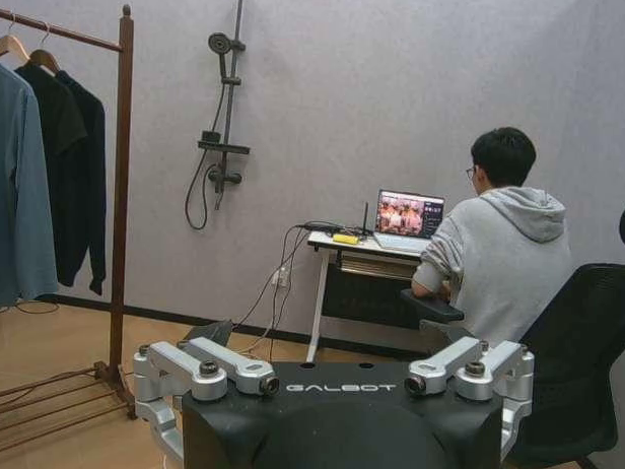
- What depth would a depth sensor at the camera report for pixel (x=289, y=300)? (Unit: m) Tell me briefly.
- About 2.34 m from the camera.
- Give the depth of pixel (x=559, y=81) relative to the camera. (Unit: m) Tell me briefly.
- About 2.06 m from the camera.
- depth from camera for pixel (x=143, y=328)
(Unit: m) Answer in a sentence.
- It's 2.30 m away.
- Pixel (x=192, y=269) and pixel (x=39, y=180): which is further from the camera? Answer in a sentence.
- Pixel (x=192, y=269) is farther.
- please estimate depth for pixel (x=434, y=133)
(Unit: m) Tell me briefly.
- 2.15 m, roughly.
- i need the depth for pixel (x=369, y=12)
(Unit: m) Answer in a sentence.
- That's 2.07 m.
